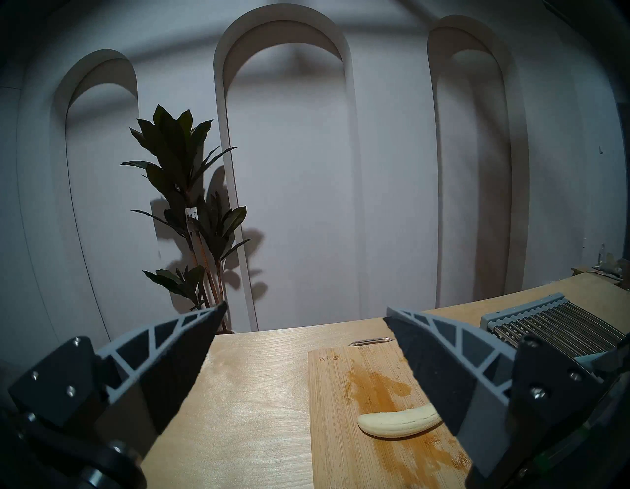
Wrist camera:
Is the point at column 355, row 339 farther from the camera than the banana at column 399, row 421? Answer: Yes.
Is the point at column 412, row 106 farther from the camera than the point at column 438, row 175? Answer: No.
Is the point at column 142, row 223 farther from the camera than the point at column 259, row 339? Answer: Yes.
